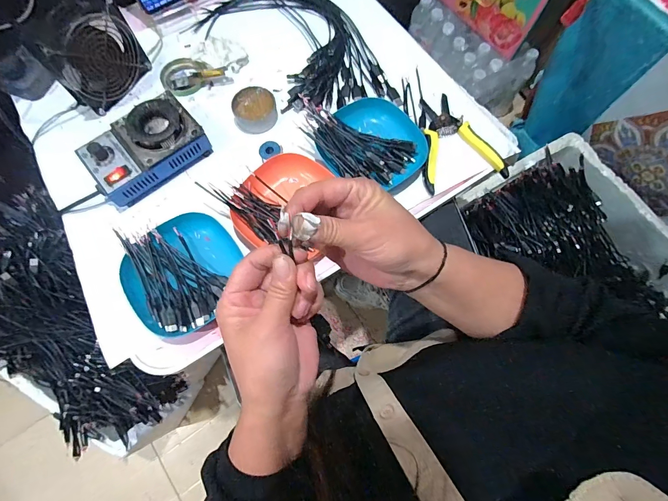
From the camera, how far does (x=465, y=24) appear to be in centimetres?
93.6

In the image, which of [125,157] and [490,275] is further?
[125,157]

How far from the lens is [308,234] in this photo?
241mm

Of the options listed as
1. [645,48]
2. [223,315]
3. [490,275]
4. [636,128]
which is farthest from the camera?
[636,128]

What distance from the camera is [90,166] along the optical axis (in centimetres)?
44.9

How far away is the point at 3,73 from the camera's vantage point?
0.50 meters

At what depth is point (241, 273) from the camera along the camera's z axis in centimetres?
25.5

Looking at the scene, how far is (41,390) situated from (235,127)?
0.64m

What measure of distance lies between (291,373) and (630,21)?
0.79 metres

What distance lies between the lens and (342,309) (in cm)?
94.1

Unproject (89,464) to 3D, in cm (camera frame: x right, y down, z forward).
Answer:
(-58.8, 51.3, 83.0)

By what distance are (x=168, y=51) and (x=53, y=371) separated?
2.092 ft

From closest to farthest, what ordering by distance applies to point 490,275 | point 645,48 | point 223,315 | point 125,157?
1. point 223,315
2. point 490,275
3. point 125,157
4. point 645,48

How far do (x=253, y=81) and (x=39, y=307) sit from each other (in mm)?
585

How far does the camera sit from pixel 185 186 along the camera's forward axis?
1.604 feet

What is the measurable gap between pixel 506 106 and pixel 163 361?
1.18 meters

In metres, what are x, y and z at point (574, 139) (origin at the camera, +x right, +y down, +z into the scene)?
(0.536, -0.246, 0.768)

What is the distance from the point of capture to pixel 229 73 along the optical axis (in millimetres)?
535

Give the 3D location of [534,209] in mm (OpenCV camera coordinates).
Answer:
(405, -82, 698)

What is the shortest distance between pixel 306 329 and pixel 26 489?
38.79 inches

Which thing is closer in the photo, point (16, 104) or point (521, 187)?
point (16, 104)

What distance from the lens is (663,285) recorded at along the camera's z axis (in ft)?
2.42

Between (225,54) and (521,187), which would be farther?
(521,187)
